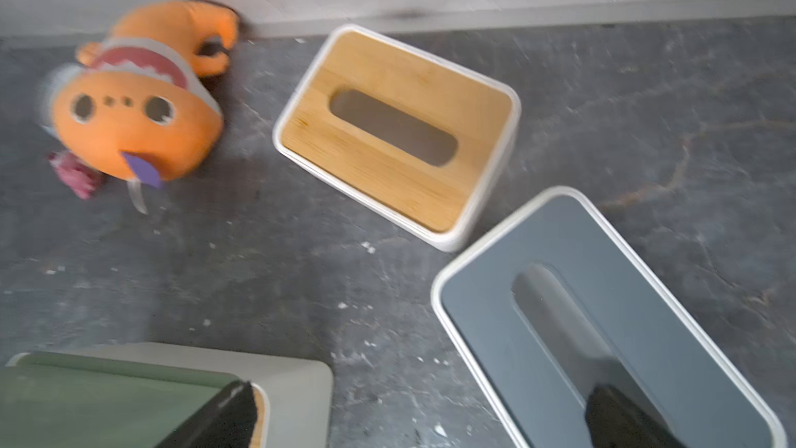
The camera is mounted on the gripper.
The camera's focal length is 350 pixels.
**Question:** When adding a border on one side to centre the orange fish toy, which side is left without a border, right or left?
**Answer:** right

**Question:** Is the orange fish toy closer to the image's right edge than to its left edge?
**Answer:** no

